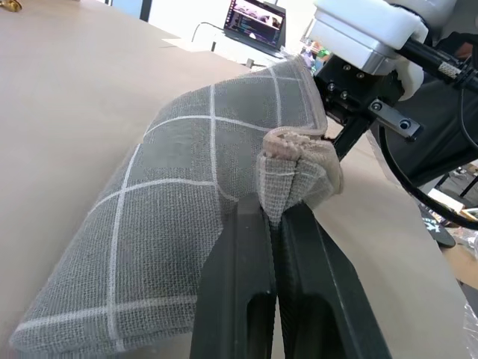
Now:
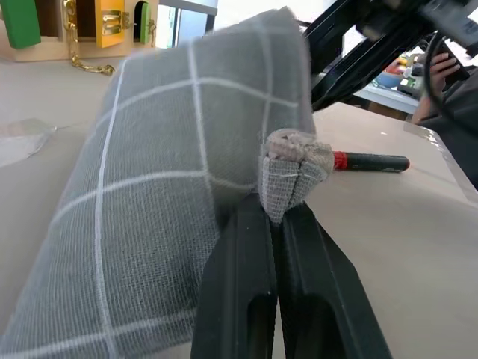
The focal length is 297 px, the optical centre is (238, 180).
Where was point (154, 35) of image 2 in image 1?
out of view
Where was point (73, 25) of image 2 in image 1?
out of view
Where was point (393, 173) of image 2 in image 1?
hidden
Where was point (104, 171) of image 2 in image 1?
moved
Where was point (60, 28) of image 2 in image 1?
out of view
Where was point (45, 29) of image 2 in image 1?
out of view
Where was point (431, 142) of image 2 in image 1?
hidden
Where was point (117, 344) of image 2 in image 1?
moved
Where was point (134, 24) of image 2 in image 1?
out of view
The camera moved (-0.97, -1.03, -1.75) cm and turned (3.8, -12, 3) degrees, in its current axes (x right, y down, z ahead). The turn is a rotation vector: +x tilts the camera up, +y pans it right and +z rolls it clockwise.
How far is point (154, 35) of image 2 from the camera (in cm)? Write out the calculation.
In image 1: out of view, so can't triangulate
Estimated depth ≈ 62.1 cm
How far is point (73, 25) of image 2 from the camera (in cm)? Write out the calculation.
In image 1: out of view, so can't triangulate
Estimated depth ≈ 43.8 cm
